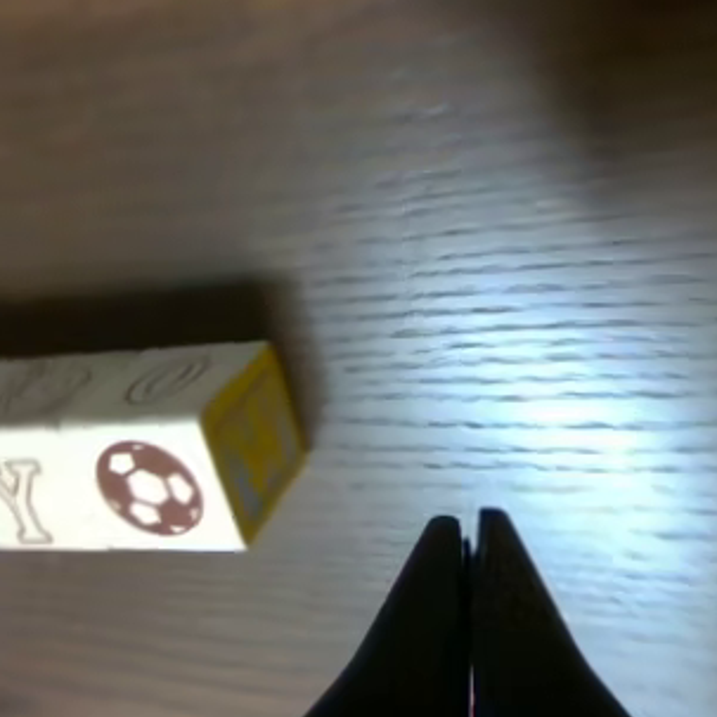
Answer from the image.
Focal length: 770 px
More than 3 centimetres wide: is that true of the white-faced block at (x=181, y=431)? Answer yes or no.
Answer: Yes.
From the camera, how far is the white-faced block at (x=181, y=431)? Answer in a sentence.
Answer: From the look of it, the white-faced block at (x=181, y=431) is 13.1 centimetres from the camera.
